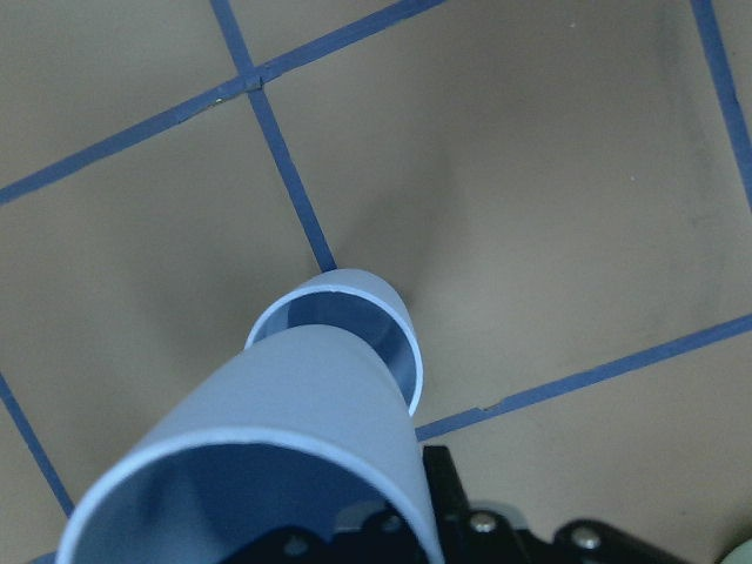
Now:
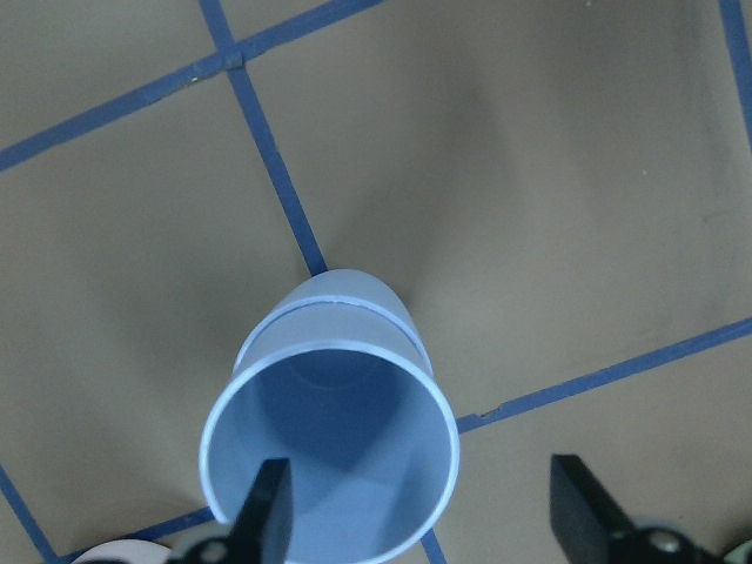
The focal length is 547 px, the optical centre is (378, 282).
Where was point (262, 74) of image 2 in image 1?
[279, 94]
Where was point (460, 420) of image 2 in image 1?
[464, 413]
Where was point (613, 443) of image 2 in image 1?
[612, 439]
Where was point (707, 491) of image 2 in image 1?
[707, 488]
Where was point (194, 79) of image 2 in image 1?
[218, 100]
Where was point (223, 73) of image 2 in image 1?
[244, 94]
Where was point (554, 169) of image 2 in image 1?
[546, 177]
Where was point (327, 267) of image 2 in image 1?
[336, 266]
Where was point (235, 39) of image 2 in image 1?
[254, 64]
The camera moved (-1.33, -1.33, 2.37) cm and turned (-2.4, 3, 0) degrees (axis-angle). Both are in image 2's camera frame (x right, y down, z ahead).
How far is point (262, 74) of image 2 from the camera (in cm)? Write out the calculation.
Match in image 1: (279, 94)
Lens distortion: small
Corrected for the turn = (279, 94) rotated by (2.4, -3, 0) degrees = (247, 66)
Disparity in x = 247 - 262 = -15 px
Pixels from centre = 247 - 378 = -131 px
Depth = (focal length * move right - pixels from centre * move ahead) / disparity = (547 * (-1.33) - (-131) * 2.37) / (-15) = (-727.51 - (-310.47)) / (-15) = -417.04 / (-15) = 27.8 cm
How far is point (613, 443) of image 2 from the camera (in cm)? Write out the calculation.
Match in image 1: (612, 439)
Lens distortion: small
Corrected for the turn = (612, 439) rotated by (2.4, -3, 0) degrees = (577, 412)
Disparity in x = 577 - 613 = -36 px
Pixels from centre = 577 - 378 = 199 px
Depth = (focal length * move right - pixels from centre * move ahead) / disparity = (547 * (-1.33) - 199 * 2.37) / (-36) = (-727.51 - 471.63) / (-36) = -1199.14 / (-36) = 33.3 cm
